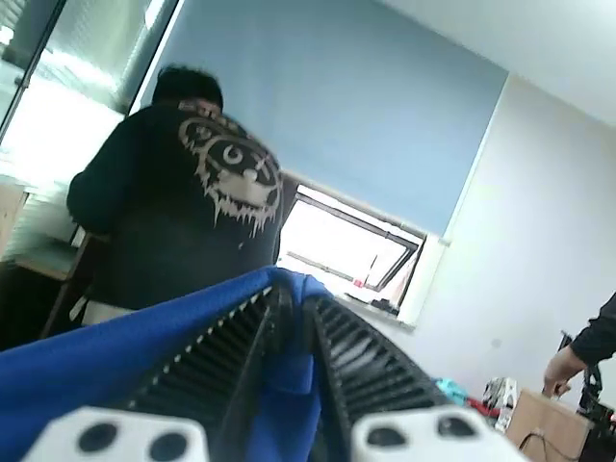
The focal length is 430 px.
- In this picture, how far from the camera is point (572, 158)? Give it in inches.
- 109.9 in
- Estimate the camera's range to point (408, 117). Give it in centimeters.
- 253.7 cm
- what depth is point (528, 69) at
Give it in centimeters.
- 262.2 cm
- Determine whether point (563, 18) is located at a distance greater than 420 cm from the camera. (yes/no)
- No
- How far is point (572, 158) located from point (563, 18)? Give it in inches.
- 36.8 in
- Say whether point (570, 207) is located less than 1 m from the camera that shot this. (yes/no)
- No
